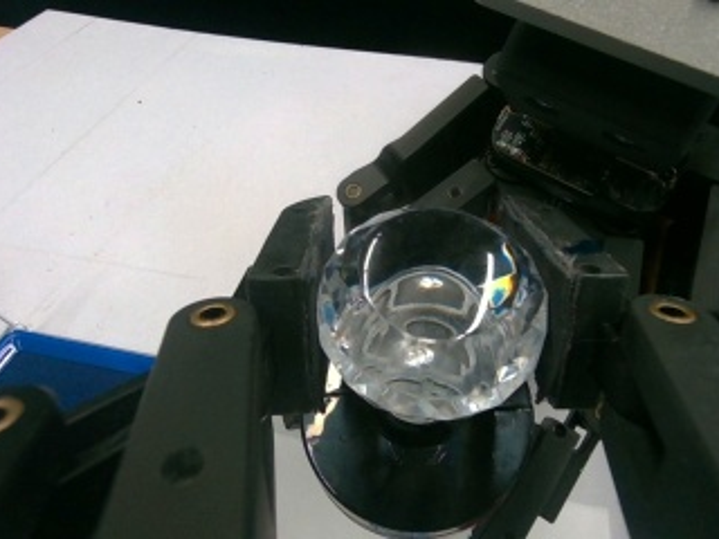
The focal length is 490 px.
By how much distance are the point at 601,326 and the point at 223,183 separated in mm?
274

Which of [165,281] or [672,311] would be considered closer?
[672,311]

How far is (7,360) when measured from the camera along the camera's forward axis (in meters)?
0.209

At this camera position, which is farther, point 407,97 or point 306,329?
point 407,97

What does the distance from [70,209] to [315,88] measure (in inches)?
7.80

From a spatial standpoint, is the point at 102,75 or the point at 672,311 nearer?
the point at 672,311

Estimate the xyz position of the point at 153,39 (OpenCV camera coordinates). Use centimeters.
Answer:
(-18.5, -20.8, 45.2)

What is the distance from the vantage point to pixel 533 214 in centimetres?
9.9

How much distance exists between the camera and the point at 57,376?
0.205 meters

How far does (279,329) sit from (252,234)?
20.6 centimetres

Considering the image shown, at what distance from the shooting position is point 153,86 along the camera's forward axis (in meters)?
0.394

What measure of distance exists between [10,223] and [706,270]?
33.5 cm

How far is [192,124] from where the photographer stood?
1.171 ft

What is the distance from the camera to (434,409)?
78mm

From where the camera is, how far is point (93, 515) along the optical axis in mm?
64

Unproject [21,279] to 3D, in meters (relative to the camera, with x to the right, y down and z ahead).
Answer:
(-0.173, 0.005, 0.260)

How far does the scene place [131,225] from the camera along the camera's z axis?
0.941ft
